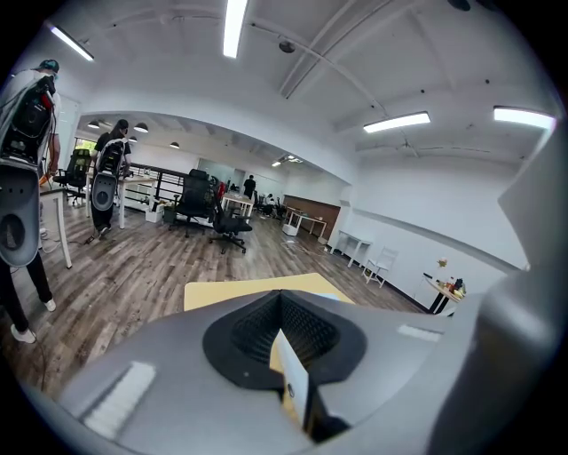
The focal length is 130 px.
Has the spot at (268, 106) got more than 1 metre of space between it and the camera?
Answer: Yes.
Using depth, how far is the spot at (202, 187) from the spot at (194, 139), in metres?
Answer: 4.24 metres.
How far does the camera sit from the spot at (202, 187), in metres?
Answer: 2.33 metres.
what depth is the spot at (197, 211) at
I need it in metres.
Answer: 2.13 metres.
Please compute the straight-line distance between the spot at (268, 263) and the spot at (222, 138). I need it in metres.
Answer: 5.59 metres.
